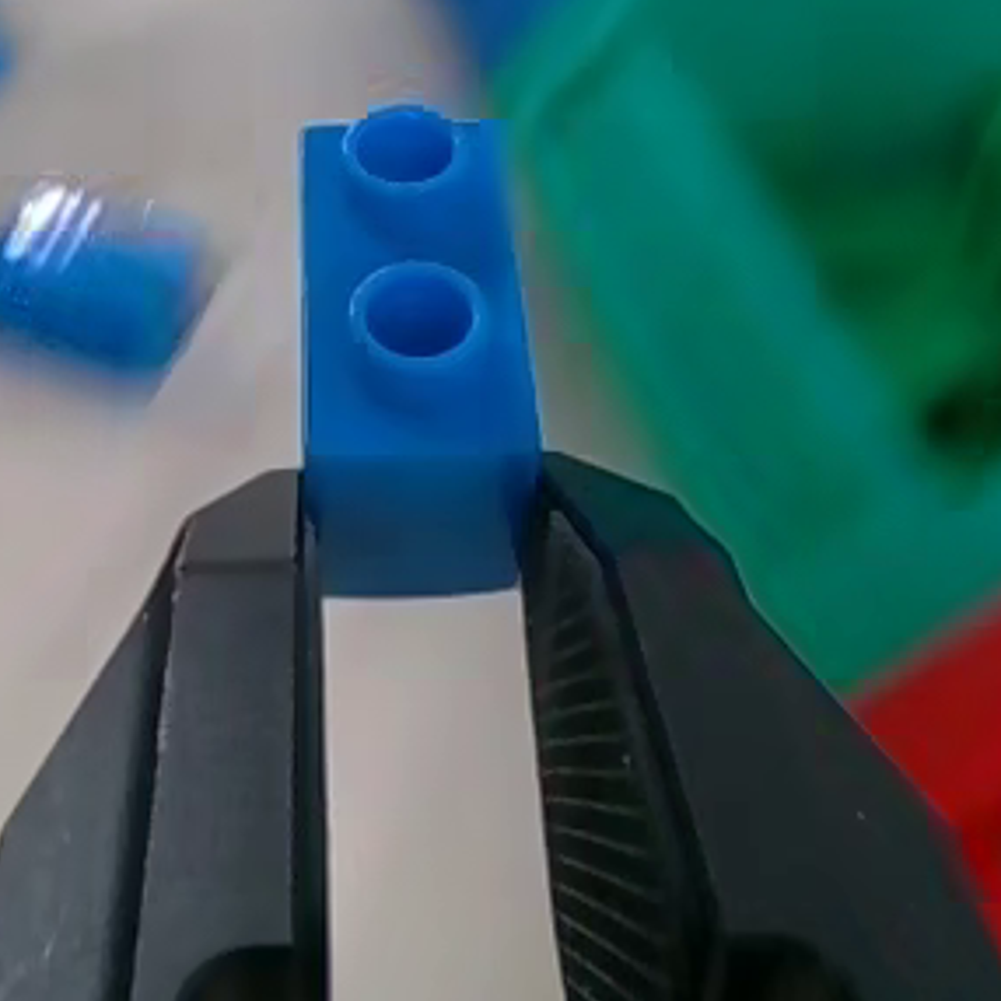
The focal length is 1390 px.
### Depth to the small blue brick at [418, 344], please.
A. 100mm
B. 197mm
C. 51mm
A.

